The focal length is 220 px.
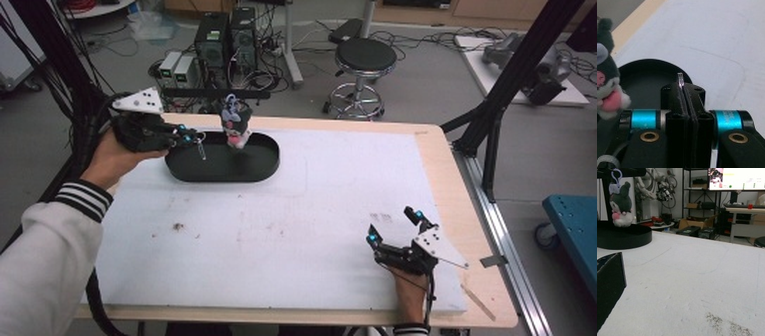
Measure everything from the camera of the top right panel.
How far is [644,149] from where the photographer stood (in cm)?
6.6

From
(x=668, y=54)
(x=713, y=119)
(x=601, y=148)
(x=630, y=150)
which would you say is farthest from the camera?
(x=668, y=54)

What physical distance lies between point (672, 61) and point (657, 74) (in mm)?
43

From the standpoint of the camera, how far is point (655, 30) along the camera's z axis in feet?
1.510

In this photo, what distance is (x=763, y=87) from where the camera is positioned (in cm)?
35.8

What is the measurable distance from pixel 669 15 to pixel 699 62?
0.507 feet

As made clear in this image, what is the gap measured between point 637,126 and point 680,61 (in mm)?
323

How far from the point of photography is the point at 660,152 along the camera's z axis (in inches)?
2.55

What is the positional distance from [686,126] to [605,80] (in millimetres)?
181

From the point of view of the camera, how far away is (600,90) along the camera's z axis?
244 millimetres

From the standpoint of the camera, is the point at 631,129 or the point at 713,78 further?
the point at 713,78

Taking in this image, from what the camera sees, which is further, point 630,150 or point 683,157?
point 683,157

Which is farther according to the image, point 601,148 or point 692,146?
point 601,148

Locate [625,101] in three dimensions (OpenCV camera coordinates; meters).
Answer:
(-0.074, 0.024, 0.289)

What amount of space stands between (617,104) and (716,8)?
0.327 meters

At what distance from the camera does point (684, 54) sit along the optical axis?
1.357 ft

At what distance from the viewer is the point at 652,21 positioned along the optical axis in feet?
1.575

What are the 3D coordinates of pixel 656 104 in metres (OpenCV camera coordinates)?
(-0.040, 0.033, 0.349)

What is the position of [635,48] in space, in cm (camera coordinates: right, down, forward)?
(-9.2, -6.9, 43.1)

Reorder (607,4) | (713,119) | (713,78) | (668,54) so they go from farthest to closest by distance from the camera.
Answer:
(607,4) > (668,54) > (713,78) > (713,119)

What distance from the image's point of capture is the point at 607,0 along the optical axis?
68.91 inches

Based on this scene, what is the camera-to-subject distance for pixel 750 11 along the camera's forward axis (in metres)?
0.476

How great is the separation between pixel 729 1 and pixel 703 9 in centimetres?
6.1
